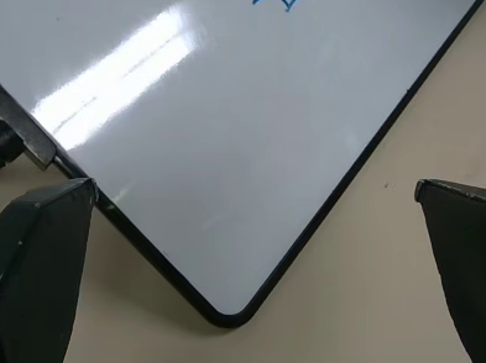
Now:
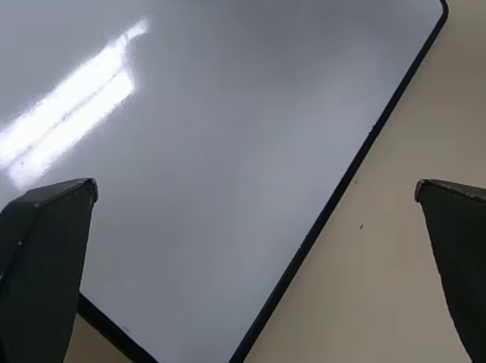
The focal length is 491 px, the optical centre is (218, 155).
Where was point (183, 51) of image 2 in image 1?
[229, 12]
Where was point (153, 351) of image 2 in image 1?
[190, 276]
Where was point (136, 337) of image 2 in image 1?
[175, 263]
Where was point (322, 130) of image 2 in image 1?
[354, 94]
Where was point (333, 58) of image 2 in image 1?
[369, 28]
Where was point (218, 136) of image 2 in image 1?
[257, 92]
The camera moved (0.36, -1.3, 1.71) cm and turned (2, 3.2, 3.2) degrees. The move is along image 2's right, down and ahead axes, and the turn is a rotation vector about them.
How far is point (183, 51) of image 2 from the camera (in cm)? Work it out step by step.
In image 1: (229, 12)
Lens distortion: small
Without the rotation = (229, 12) rotated by (-2, -3.2, -3.2) degrees = (194, 31)
Disparity in y = 31 - 51 = -20 px
Pixels from centre = 31 - 155 = -124 px
Depth = (focal length * move down - pixels from centre * move ahead) / disparity = (491 * (-1.3) - (-124) * 1.71) / (-20) = (-638.3 - (-212.04)) / (-20) = -426.26 / (-20) = 21.3 cm
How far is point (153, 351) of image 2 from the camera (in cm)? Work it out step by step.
In image 1: (190, 276)
Lens distortion: small
Without the rotation = (190, 276) rotated by (-2, -3.2, -3.2) degrees = (169, 297)
Disparity in y = 297 - 351 = -54 px
Pixels from centre = 297 - 155 = 142 px
Depth = (focal length * move down - pixels from centre * move ahead) / disparity = (491 * (-1.3) - 142 * 1.71) / (-54) = (-638.3 - 242.82) / (-54) = -881.12 / (-54) = 16.3 cm
